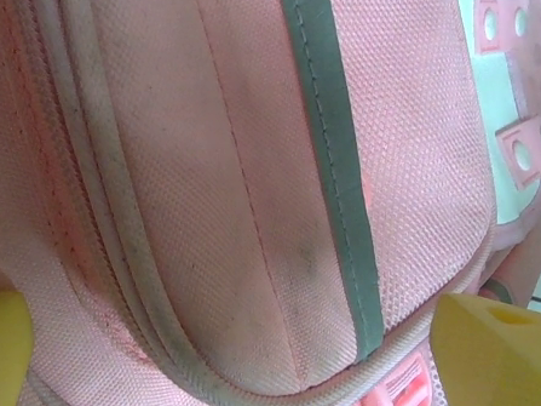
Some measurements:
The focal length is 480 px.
**Along the line the hand is pointing, how far ahead of the fingertips does the large soft pink fabric backpack at <234, 103> lie?**
In the gripper's forward direction, the gap from the tips to the large soft pink fabric backpack at <234, 103> measures 2.5 cm.

**Say whether I should move up or down, in my camera's view, to point at the large soft pink fabric backpack at <234, 103>.**
Going by the hand-eye camera, the hand must shift toward the large soft pink fabric backpack at <234, 103> up.

